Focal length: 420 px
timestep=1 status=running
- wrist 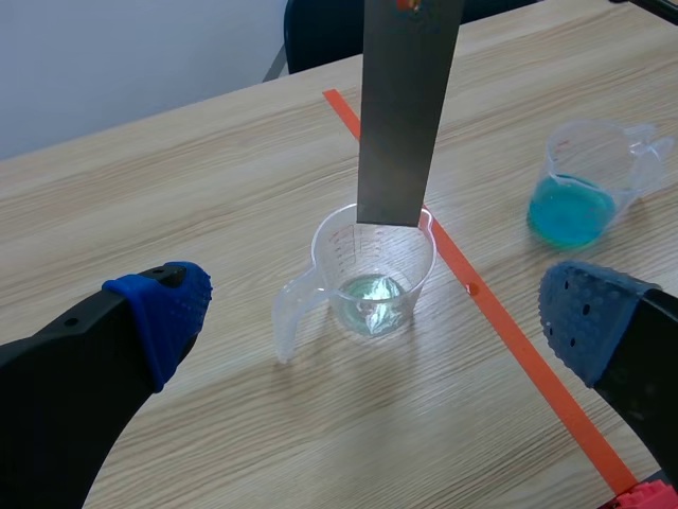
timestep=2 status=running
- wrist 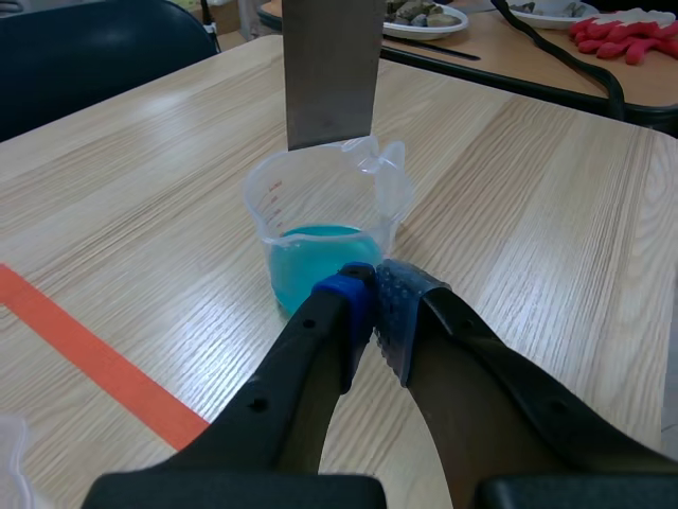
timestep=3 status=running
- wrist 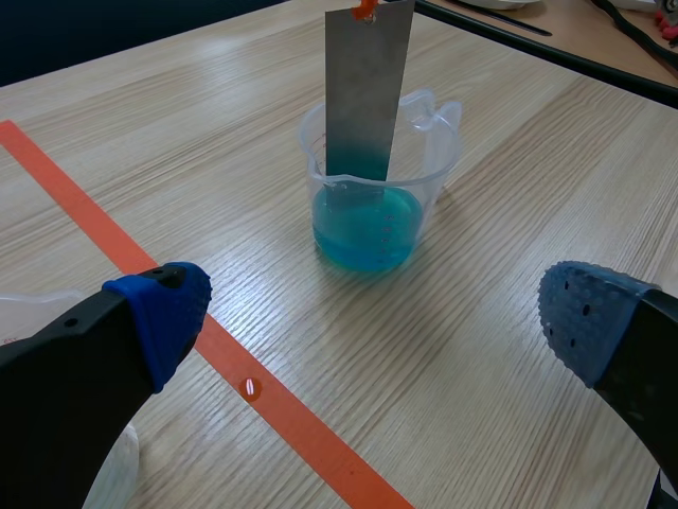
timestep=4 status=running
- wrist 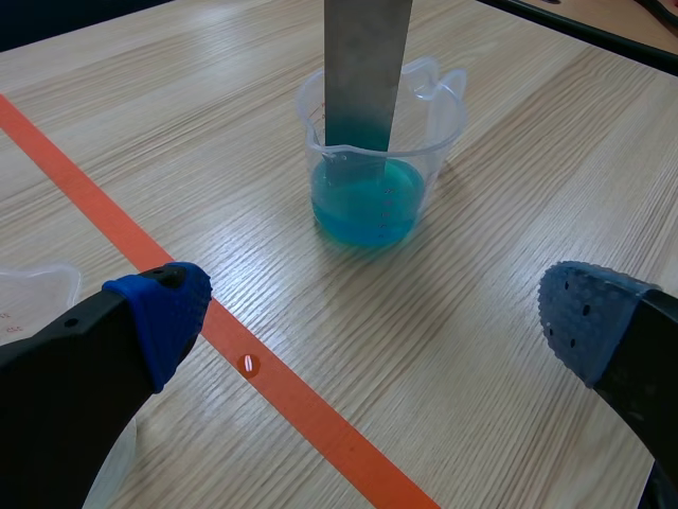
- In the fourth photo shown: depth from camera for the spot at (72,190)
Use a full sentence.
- From the lens, the spot at (72,190) is about 29.3 cm away.
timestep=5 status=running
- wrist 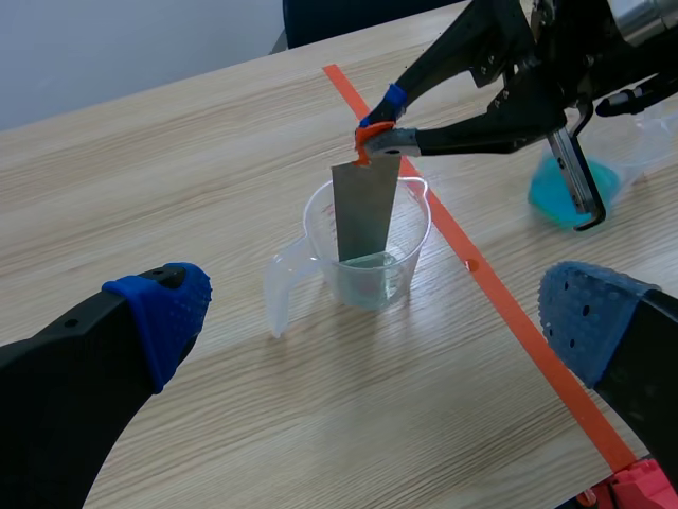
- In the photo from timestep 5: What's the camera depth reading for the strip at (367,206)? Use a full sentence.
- Measured from the camera, the strip at (367,206) is 28.7 cm away.
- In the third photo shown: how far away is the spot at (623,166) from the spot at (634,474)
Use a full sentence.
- The distance separating the spot at (634,474) and the spot at (623,166) is roughly 28.9 cm.
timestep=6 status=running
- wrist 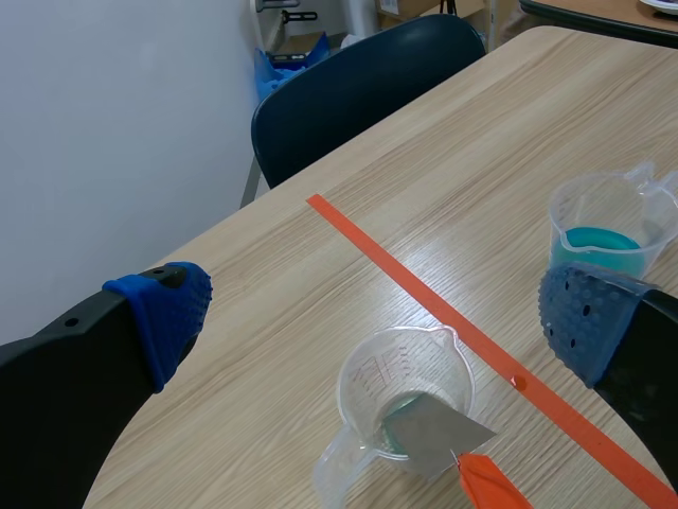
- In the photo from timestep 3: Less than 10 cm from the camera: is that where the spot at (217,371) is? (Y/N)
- N
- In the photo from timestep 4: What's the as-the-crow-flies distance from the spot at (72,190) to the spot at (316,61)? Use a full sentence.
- The distance of the spot at (72,190) from the spot at (316,61) is about 26.2 cm.
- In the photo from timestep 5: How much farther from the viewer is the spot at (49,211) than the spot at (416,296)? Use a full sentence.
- The range offset of the spot at (49,211) beyond the spot at (416,296) is 7.1 cm.
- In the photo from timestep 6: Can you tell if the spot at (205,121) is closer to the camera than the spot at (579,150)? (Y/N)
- N
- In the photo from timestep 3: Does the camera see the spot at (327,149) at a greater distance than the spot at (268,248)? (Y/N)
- N
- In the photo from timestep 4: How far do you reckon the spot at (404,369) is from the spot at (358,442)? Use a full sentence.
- From the spot at (404,369) to the spot at (358,442) it is 4.7 cm.
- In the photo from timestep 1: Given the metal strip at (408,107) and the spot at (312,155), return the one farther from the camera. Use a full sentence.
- Of the metal strip at (408,107) and the spot at (312,155), the camera is farther from the spot at (312,155).
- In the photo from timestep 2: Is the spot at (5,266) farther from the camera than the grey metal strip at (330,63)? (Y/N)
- Y
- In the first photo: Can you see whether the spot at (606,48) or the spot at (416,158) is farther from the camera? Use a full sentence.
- As for the spot at (606,48) and the spot at (416,158), the farther away is the spot at (606,48).
